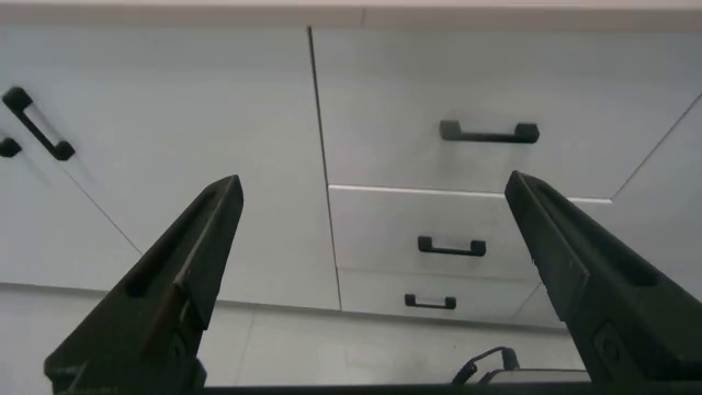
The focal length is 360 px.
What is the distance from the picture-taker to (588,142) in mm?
379

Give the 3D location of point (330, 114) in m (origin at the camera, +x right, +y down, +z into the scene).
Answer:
(-0.020, -0.095, 0.379)

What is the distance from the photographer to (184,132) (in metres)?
0.416

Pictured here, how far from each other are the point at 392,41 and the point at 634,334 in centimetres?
29.0

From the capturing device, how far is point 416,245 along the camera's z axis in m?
0.557

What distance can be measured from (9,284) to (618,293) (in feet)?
4.261

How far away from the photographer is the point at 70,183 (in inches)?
20.18

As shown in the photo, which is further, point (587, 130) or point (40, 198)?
point (40, 198)

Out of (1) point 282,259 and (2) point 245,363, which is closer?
(1) point 282,259

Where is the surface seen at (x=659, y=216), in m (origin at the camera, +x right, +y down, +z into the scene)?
(0.403, 0.016, 0.458)

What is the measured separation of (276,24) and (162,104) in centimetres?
17.2

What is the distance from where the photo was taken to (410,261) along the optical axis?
594 millimetres

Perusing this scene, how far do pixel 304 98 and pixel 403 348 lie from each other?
0.661 m

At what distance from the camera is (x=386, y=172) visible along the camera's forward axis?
1.455 ft

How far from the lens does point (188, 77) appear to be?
356mm

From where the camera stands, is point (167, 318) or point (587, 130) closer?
point (167, 318)

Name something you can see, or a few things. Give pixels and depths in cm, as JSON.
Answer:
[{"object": "white drawers", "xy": [461, 241], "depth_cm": 53.7}]

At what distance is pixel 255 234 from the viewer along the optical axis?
57.8 centimetres
